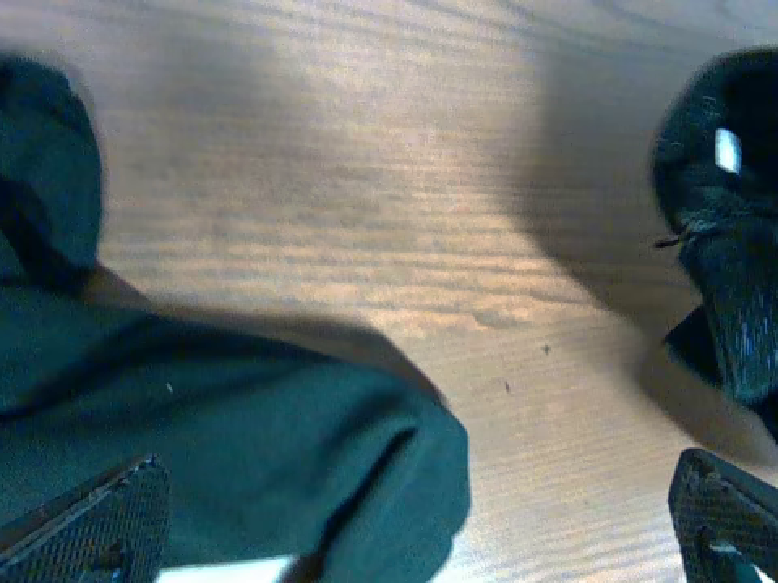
Measured along the approach axis, the fingertips are short of the black garment near (46, 386) by 9.5 cm.
